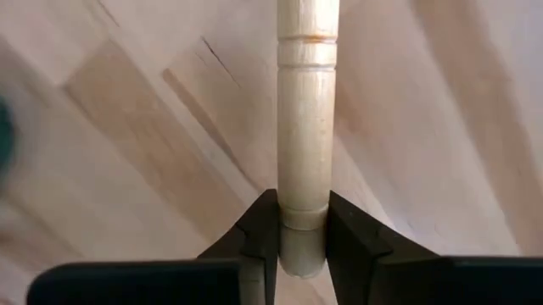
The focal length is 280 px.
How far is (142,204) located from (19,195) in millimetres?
73

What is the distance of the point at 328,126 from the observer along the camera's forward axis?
0.259ft

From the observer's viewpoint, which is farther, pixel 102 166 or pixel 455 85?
pixel 102 166

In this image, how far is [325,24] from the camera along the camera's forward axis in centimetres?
7.1

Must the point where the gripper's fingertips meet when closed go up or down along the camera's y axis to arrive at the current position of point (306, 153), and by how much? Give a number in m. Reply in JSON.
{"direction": "up", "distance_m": 0.018}

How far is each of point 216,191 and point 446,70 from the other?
112 mm

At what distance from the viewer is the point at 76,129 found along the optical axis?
0.129 metres

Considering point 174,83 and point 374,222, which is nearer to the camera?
point 374,222

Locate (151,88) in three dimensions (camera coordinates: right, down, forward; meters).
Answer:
(-0.053, -0.027, 0.116)

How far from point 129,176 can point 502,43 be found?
0.169m

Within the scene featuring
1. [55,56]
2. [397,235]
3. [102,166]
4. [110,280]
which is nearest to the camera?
[110,280]

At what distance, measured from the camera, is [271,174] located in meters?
0.130

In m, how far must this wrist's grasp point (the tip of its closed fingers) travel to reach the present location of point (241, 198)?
0.041

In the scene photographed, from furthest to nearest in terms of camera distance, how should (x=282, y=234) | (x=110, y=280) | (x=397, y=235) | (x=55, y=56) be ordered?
(x=55, y=56), (x=282, y=234), (x=397, y=235), (x=110, y=280)

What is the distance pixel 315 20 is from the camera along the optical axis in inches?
2.74

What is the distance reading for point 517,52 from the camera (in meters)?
0.097

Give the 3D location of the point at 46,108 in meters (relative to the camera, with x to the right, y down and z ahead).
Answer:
(-0.107, -0.020, 0.126)

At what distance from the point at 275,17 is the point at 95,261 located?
0.180 meters

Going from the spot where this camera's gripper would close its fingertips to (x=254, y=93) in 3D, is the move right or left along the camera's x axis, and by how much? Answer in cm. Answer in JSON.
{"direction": "left", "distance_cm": 1.9}

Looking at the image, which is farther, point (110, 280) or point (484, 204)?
point (484, 204)

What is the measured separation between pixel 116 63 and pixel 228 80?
0.048m

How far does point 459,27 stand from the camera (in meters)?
0.095

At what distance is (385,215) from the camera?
13.4cm

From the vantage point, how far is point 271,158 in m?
0.126

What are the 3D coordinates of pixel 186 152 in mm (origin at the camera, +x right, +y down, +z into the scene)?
(-43, 0, 129)

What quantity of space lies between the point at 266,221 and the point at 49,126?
123 mm

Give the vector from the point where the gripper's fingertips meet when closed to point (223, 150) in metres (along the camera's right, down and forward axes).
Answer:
(-0.035, -0.019, 0.017)
